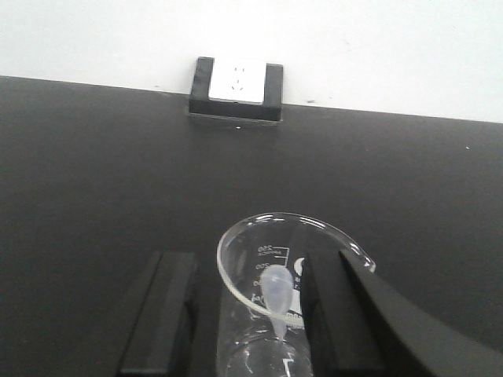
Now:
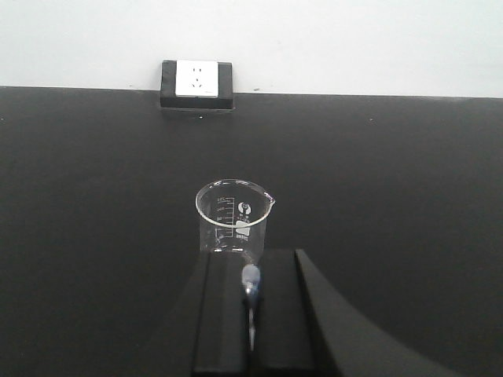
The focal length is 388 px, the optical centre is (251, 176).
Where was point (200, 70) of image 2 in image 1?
[243, 70]
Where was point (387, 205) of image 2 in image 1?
out of view
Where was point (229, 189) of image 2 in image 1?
[282, 232]
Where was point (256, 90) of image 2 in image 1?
[310, 102]
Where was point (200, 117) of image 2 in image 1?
[238, 127]
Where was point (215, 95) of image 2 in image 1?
[260, 102]
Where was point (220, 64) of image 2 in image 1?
[269, 65]
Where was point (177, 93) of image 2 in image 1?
[211, 96]
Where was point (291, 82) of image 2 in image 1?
[356, 95]
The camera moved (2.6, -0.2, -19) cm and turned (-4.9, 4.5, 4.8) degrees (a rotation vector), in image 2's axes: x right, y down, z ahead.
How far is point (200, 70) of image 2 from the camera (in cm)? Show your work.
In image 1: (243, 70)
Lens distortion: small
With the camera's turn undone = (243, 70) rotated by (4.9, -4.5, -4.8) degrees = (201, 35)
Disparity in y = 35 - 70 = -35 px
Pixels from centre = 35 - 176 = -141 px
Depth = (focal length * move down - pixels from centre * move ahead) / disparity = (388 * (-0.2) - (-141) * (-19)) / (-35) = (-77.6 - 2679) / (-35) = -2756.6 / (-35) = 78.8 cm
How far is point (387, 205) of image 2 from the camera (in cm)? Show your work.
In image 1: out of view, so can't triangulate
Estimated depth: about 55.4 cm
